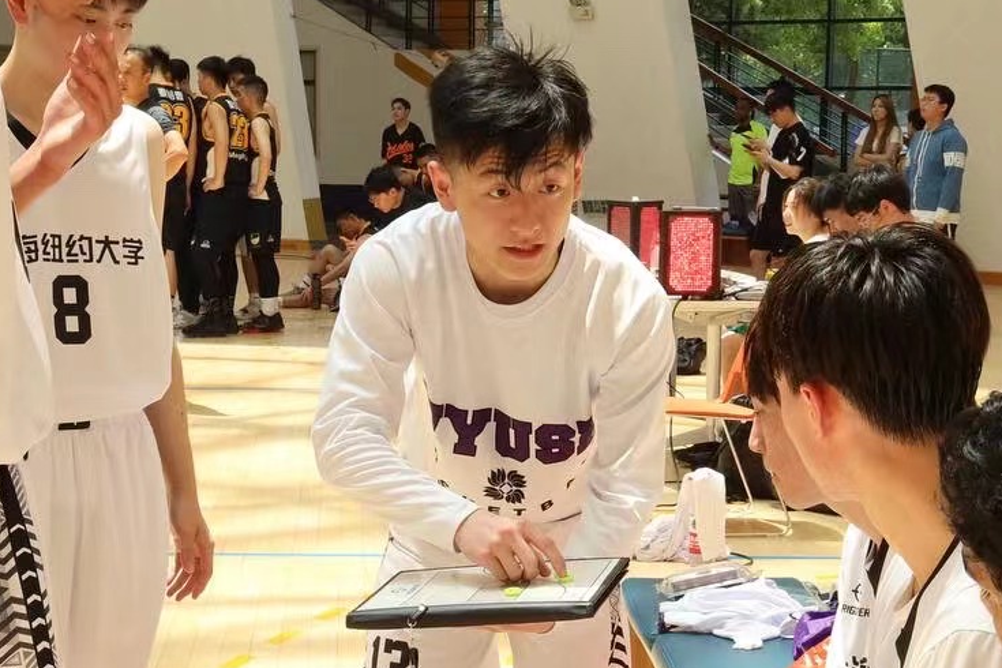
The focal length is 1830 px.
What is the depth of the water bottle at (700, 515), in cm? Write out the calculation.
Endpoints: (700, 468), (706, 562)
True size: about 26.7 cm
Size in pixels = sqrt((706 - 700)^2 + (562 - 468)^2) = 94 px
Distance from the camera = focal length * true size / size in pixels = 1830 * 26.7 / 94 = 519.8 cm
